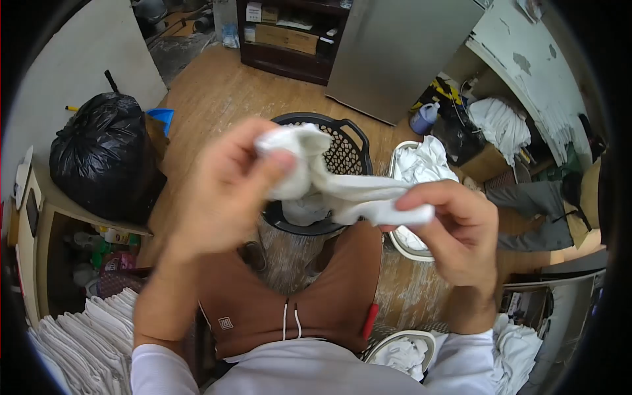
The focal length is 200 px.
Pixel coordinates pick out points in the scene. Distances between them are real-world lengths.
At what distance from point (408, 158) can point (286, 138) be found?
654mm

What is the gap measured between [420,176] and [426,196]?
22.69 inches

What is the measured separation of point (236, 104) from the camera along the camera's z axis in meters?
1.116

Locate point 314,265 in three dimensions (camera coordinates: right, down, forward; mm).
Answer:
(37, 293, 864)

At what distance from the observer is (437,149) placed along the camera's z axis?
68.2 cm

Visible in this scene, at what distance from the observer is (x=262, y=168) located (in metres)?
0.143

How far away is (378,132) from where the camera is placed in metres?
1.200

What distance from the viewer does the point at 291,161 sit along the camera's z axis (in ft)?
0.488

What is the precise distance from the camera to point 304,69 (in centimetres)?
115.0

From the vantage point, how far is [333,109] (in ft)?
3.944

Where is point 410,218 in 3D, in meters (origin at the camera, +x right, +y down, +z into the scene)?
(0.074, 0.013, 0.128)

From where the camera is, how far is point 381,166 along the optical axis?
3.770 ft

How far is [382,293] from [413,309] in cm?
25.3

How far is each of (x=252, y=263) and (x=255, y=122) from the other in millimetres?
727

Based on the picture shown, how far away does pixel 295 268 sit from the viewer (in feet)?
3.011

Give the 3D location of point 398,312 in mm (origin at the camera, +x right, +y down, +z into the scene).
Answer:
(508, 622, 901)

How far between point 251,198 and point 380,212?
99mm
